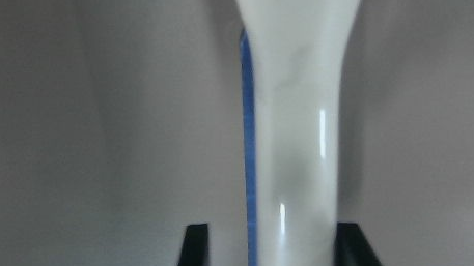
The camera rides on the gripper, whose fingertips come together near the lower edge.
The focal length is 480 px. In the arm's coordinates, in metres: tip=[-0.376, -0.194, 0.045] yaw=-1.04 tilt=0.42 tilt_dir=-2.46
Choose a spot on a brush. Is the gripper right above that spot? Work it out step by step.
Brush: at (299, 91)
Spot straight below the gripper: (260, 191)
Error right in the picture ≈ 0.014 m
Error up in the picture ≈ 0.043 m
Picture right, in the arm's axes = (cos(yaw), sin(yaw)) = (cos(-1.04), sin(-1.04)) = (0.506, -0.862)
Picture up, in the arm's axes = (-sin(yaw), cos(yaw)) = (0.862, 0.506)
Move = error right × picture right + error up × picture up = 0.014 × (0.506, -0.862) + 0.043 × (0.862, 0.506) = (0.044, 0.010) m
New position = tip + move = (-0.376, -0.194) + (0.044, 0.010) = (-0.332, -0.184) m
Distance to move = √(0.044² + 0.010²) = 0.045 m
Lined up (within 0.02 m)? 0.045 ≥ 0.02, so no
